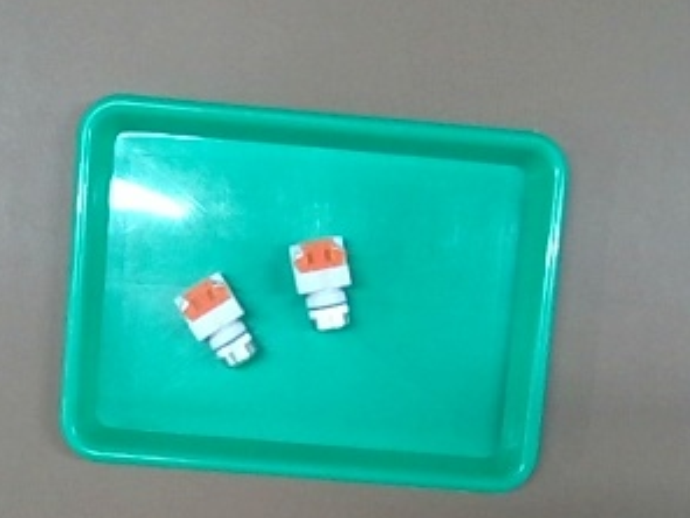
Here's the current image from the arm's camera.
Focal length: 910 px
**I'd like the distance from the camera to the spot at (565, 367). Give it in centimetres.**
67.0 centimetres, roughly.

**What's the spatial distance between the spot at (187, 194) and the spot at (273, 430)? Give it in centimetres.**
18.1 centimetres or so.

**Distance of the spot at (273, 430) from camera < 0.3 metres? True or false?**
False.

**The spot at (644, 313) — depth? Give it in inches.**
About 26.6 inches from the camera.

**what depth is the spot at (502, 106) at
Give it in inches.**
Depth: 26.4 inches.

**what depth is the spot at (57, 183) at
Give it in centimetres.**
Looks like 64.1 centimetres.

